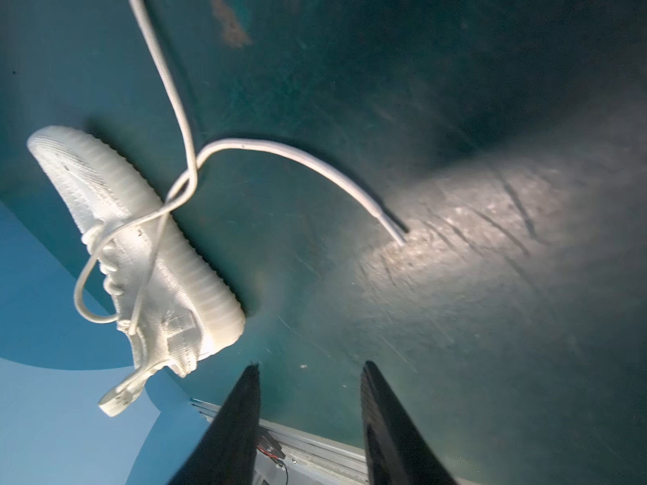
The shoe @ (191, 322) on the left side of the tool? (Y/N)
Y
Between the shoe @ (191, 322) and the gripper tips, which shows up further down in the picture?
the gripper tips
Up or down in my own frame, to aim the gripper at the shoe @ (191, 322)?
down
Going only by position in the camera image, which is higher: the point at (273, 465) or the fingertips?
the fingertips
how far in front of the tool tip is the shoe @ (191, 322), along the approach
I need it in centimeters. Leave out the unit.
11.3
